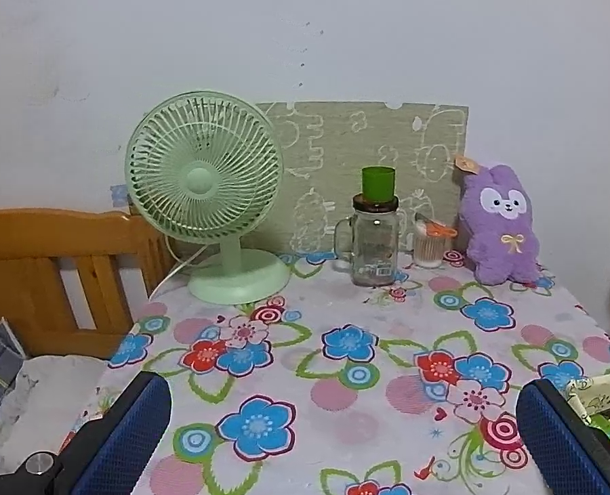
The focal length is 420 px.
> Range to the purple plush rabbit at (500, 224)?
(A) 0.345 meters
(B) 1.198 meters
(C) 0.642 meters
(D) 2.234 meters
(C) 0.642 meters
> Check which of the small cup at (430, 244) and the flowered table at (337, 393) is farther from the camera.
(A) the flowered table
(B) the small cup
(B) the small cup
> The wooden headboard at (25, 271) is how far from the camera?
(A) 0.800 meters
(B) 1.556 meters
(A) 0.800 meters
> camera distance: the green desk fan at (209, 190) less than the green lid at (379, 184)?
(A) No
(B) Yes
(B) Yes
